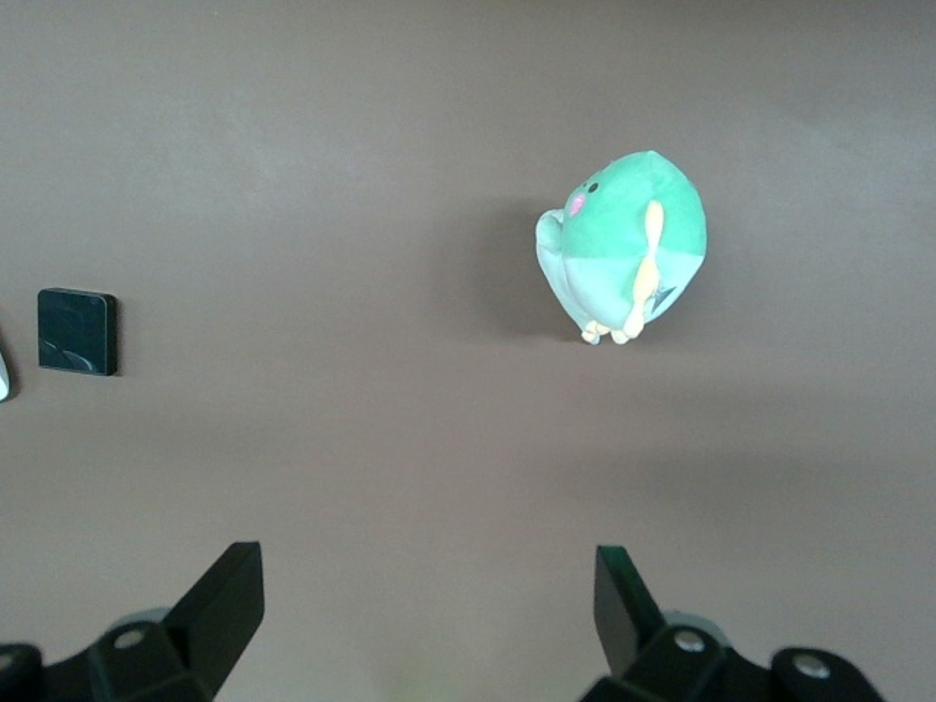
Width across the phone, please. No need to be exact. Say it as you would aloud. -> Eight centimetres
Report the depth value at the phone. No need to be exact. Say it as you would aloud. -> Fifty-seven centimetres
